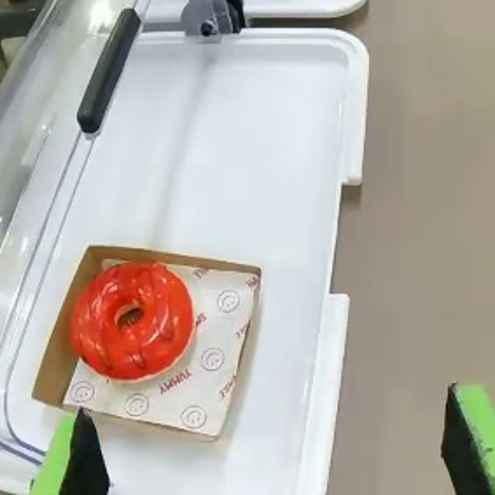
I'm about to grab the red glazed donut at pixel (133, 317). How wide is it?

Close to 3.6 inches.

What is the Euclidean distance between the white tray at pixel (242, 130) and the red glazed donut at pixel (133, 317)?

roughly 7.9 inches

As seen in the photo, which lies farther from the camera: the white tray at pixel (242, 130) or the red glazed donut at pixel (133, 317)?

The white tray is farther.

